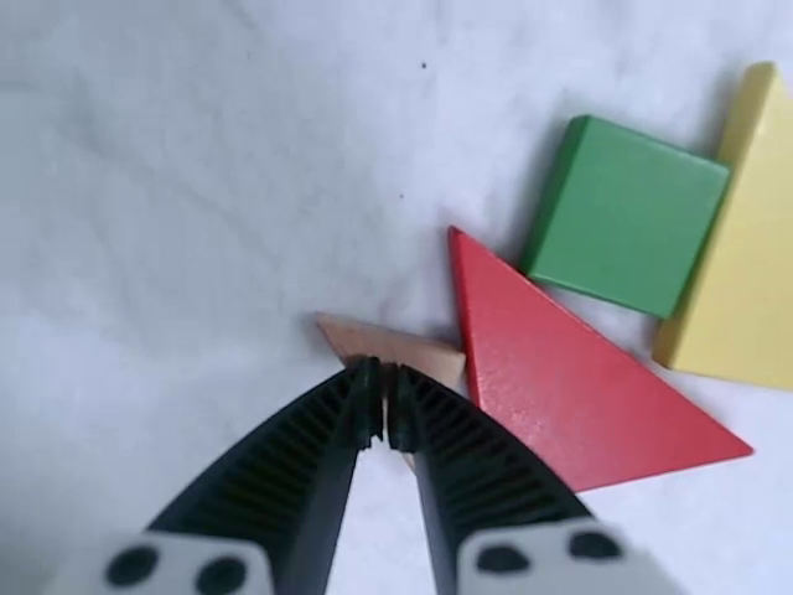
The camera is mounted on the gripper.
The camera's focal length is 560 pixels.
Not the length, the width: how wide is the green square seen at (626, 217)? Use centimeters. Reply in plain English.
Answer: The width of the green square seen at (626, 217) is 3.5 cm.
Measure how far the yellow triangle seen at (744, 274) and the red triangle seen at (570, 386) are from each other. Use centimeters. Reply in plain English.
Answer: The estimated distance from the red triangle seen at (570, 386) to the yellow triangle seen at (744, 274) is 4.4 cm.
